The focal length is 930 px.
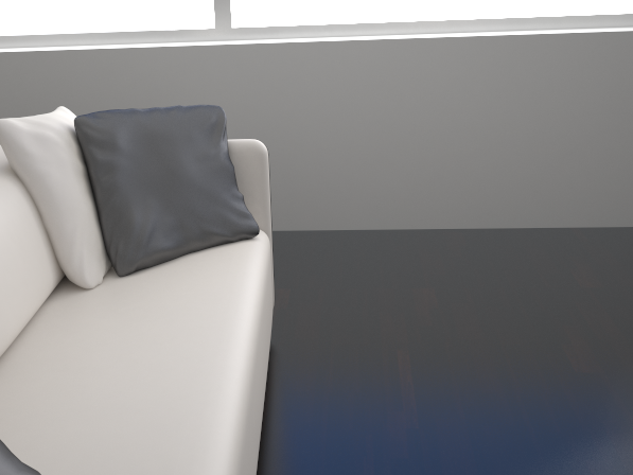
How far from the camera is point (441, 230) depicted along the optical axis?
431 centimetres

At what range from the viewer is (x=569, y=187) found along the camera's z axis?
14.0ft

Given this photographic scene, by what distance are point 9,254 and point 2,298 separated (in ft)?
0.46

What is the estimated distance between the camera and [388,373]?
115 inches

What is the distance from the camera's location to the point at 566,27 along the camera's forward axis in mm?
4246

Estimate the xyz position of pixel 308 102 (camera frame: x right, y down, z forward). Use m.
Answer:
(-0.04, -0.60, 4.19)

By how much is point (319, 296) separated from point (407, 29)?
143cm

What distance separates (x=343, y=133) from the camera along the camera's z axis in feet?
13.9

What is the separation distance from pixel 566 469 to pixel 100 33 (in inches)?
115

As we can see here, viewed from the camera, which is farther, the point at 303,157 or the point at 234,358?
the point at 303,157

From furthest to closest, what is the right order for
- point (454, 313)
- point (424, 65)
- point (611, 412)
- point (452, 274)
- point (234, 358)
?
1. point (424, 65)
2. point (452, 274)
3. point (454, 313)
4. point (611, 412)
5. point (234, 358)

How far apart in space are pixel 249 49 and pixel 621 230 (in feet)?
5.96

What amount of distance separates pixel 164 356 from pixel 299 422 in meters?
0.64

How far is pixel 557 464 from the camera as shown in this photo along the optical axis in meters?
2.44

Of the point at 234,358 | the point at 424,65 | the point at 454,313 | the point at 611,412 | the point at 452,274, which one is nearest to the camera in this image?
the point at 234,358

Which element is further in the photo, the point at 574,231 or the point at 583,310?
the point at 574,231

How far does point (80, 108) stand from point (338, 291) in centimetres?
154

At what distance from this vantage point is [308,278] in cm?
375

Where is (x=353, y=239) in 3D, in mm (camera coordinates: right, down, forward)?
(163, 2, 4220)

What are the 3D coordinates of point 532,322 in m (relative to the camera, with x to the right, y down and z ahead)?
(0.72, 0.27, 3.28)

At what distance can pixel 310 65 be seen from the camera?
4137 millimetres

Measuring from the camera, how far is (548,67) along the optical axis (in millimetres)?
4100
